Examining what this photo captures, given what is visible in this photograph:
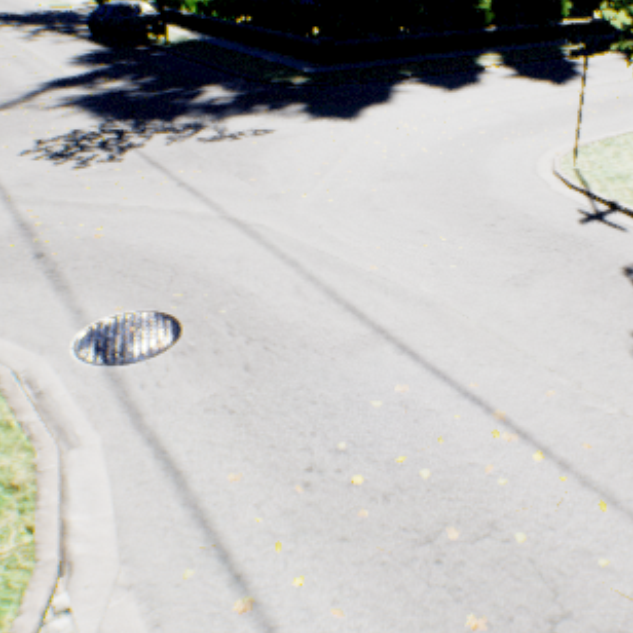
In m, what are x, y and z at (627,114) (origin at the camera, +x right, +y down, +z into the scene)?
(8.35, -5.43, 16.13)

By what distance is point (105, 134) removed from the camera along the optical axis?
15.8 metres

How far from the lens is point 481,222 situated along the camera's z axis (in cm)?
1020

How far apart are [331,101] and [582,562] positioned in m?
15.7

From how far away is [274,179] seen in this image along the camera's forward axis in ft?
41.0

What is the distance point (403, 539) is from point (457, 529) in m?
0.42

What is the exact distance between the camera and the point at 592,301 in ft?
25.9

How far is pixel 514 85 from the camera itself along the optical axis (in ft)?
64.8

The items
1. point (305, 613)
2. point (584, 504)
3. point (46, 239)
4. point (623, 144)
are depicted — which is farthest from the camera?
point (623, 144)

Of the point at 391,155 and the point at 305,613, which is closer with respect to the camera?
the point at 305,613

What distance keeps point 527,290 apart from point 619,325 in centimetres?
129

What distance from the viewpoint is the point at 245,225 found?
1062 centimetres

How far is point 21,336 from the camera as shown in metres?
8.10

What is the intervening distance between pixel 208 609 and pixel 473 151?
1120cm

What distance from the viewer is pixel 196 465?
237 inches

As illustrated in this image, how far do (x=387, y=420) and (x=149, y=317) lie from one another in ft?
11.3

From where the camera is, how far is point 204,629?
467 centimetres

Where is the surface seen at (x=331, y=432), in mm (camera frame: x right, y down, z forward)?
(188, 1036, 6207)

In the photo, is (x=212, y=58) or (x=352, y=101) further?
(x=212, y=58)

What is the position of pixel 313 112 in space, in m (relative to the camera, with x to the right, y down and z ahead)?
(-0.01, -5.46, 17.19)

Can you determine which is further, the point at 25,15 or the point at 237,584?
the point at 25,15

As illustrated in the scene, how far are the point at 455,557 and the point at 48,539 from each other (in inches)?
117

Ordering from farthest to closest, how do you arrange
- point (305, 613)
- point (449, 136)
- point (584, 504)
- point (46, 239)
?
point (449, 136) → point (46, 239) → point (584, 504) → point (305, 613)
